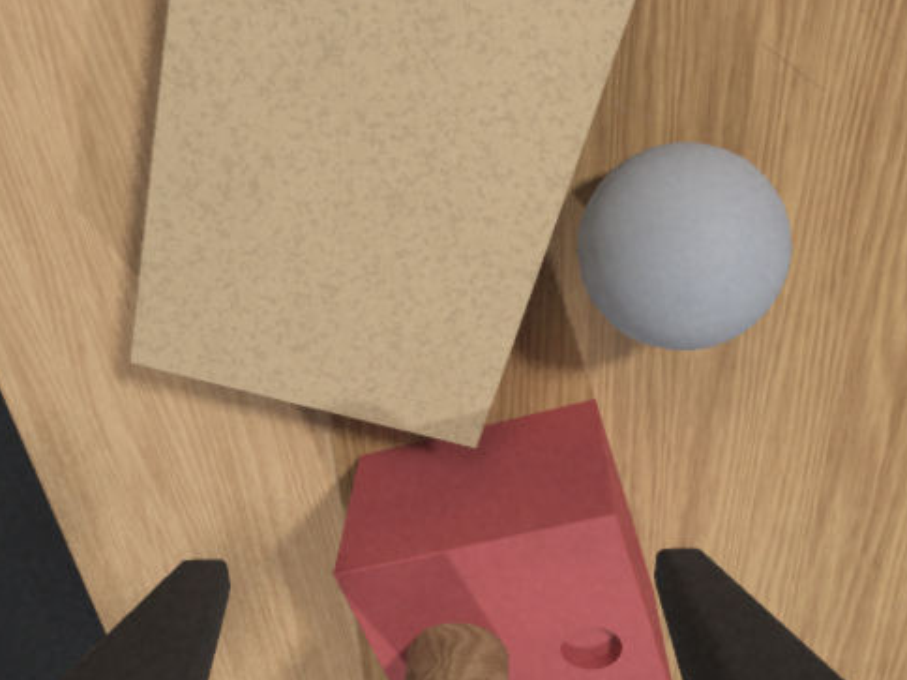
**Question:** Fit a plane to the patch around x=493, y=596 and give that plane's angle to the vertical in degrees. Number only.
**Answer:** 90

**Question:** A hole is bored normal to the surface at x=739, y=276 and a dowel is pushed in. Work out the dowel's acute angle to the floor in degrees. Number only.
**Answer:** 68

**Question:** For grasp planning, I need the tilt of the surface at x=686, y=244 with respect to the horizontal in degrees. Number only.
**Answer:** 26

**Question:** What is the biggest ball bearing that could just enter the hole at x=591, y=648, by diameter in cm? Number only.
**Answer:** 2

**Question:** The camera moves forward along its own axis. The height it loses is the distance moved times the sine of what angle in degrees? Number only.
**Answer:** 60

